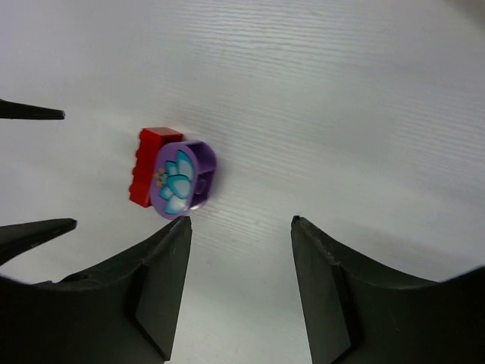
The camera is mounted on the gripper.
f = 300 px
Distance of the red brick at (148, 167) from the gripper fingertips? roughly 119 millimeters
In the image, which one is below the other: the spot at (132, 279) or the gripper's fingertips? the spot at (132, 279)
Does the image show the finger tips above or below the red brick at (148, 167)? below
